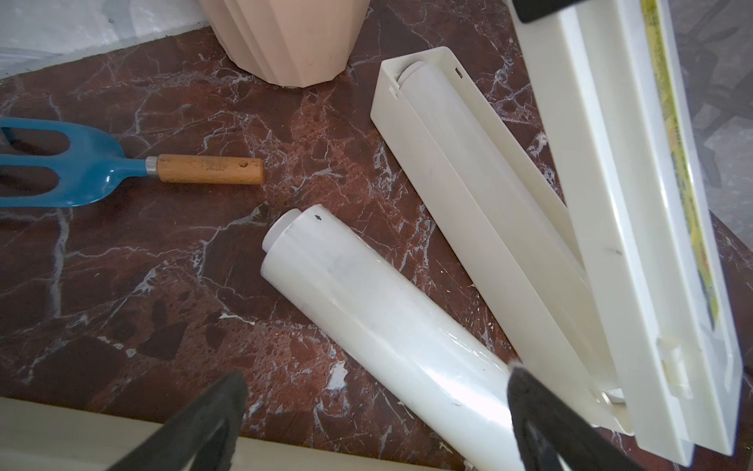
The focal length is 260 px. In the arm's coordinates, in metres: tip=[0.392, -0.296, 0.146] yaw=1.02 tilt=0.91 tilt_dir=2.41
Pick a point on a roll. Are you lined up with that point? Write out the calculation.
Roll: at (430, 362)
Going straight down, the gripper lands at: (338, 369)
Gap right in the picture ~ 0.054 m
Gap up in the picture ~ 0.005 m
Picture right, in the arm's axes = (cos(yaw), sin(yaw)) = (cos(1.02), sin(1.02)) = (0.523, 0.852)
Picture up, in the arm's axes = (-sin(yaw), cos(yaw)) = (-0.852, 0.523)
Move = gap right * picture right + gap up * picture up = 0.054 * (0.523, 0.852) + 0.005 * (-0.852, 0.523) = (0.024, 0.049) m
Target = tip + move = (0.392, -0.296) + (0.024, 0.049) = (0.416, -0.247) m
Distance to move = sqrt(0.024**2 + 0.049**2) = 0.055 m
Lined up (within 0.02 m)? 0.055 >= 0.02, so no
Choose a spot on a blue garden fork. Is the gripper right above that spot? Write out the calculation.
Blue garden fork: at (92, 167)
Going straight down, the gripper lands at: (338, 369)
Gap right in the picture ~ -0.199 m
Gap up in the picture ~ 0.133 m
Picture right, in the arm's axes = (cos(yaw), sin(yaw)) = (cos(1.02), sin(1.02)) = (0.523, 0.852)
Picture up, in the arm's axes = (-sin(yaw), cos(yaw)) = (-0.852, 0.523)
Move = gap right * picture right + gap up * picture up = -0.199 * (0.523, 0.852) + 0.133 * (-0.852, 0.523) = (-0.217, -0.100) m
Target = tip + move = (0.392, -0.296) + (-0.217, -0.100) = (0.175, -0.396) m
Distance to move = sqrt((-0.217)**2 + (-0.100)**2) = 0.239 m
Lined up (within 0.02 m)? 0.239 >= 0.02, so no
